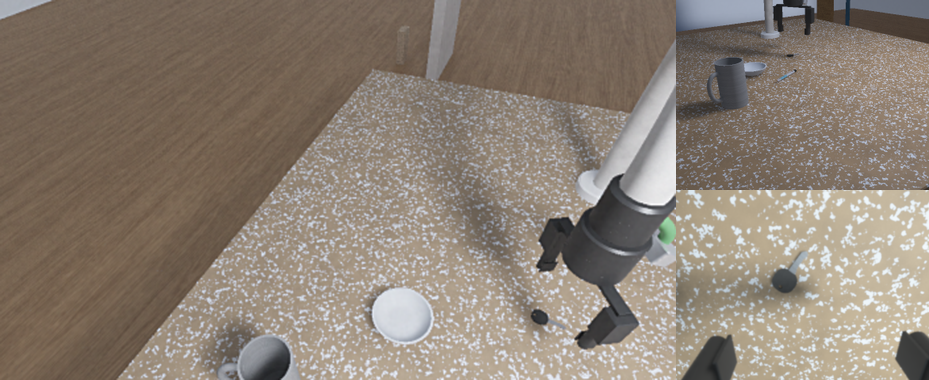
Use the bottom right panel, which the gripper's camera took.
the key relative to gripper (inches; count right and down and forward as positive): (-1, -1, 3)
